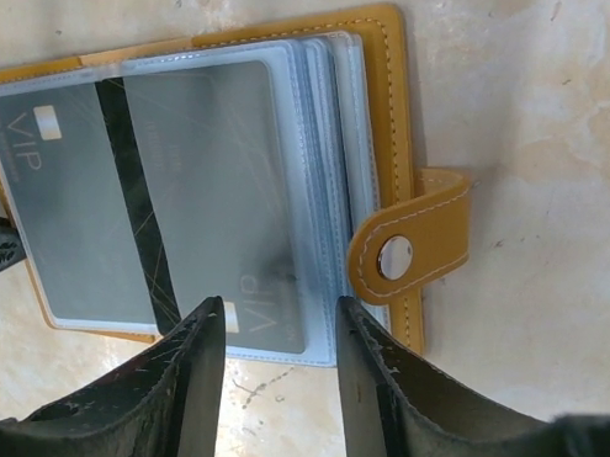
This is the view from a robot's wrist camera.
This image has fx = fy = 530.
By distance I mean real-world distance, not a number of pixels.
the spot at (254, 262) → the spot at (228, 317) length: 2 centimeters
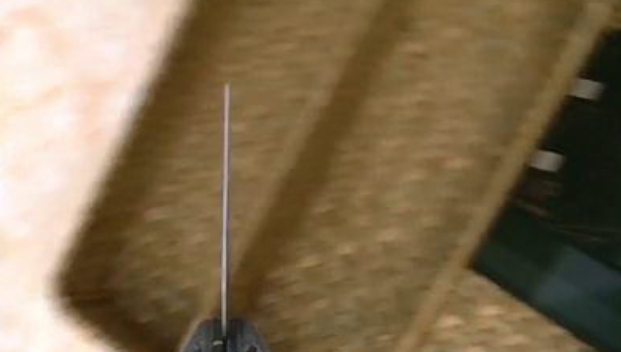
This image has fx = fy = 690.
the spot at (91, 293) → the spot at (301, 160) length: 14 centimeters
